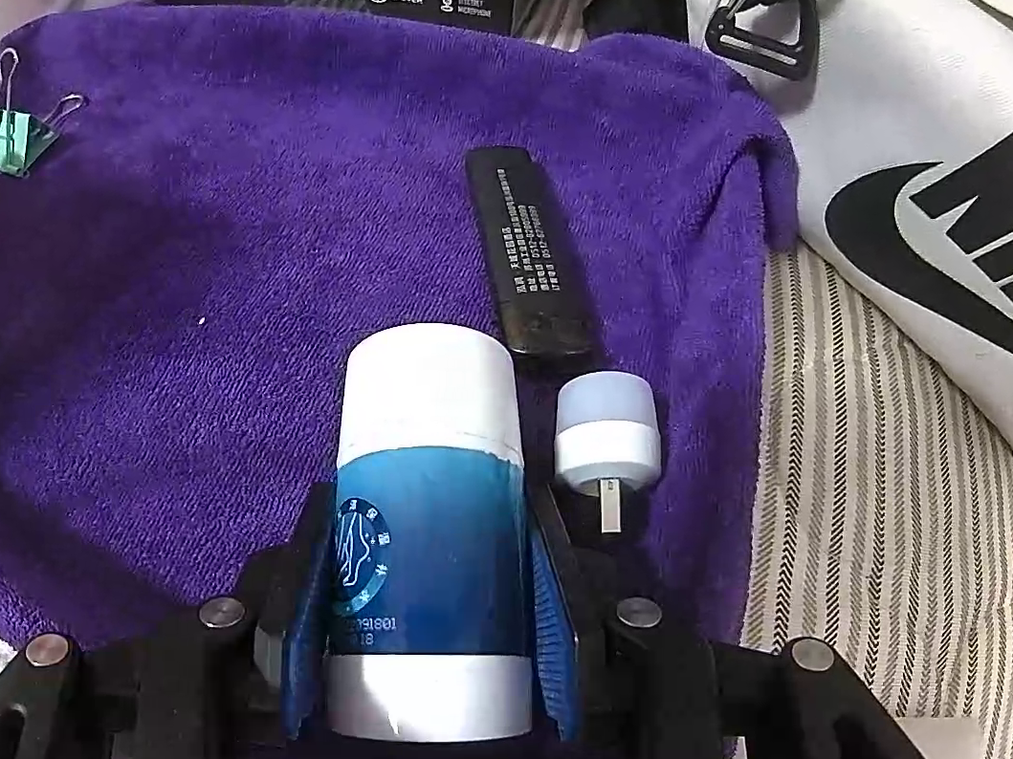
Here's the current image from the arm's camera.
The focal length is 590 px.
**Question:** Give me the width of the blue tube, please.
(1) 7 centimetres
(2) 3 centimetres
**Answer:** 2

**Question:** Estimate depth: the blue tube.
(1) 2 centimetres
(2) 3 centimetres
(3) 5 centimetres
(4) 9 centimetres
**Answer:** 4

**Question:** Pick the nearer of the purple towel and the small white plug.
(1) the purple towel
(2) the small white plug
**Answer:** 2

